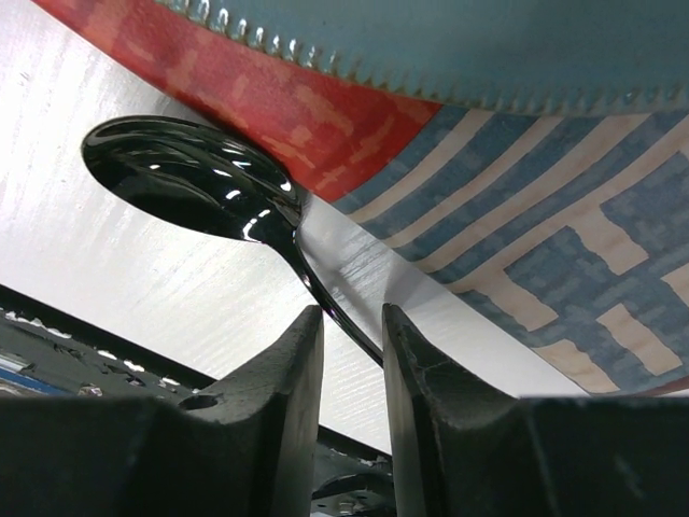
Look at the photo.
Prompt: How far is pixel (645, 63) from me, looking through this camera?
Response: 2.5 in

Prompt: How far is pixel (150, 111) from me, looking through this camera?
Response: 4.2 in

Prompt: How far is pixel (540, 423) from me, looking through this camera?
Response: 1.3 in

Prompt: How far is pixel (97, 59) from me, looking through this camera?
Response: 3.9 in

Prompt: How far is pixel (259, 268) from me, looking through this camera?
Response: 5.7 in

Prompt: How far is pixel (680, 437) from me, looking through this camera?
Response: 1.3 in

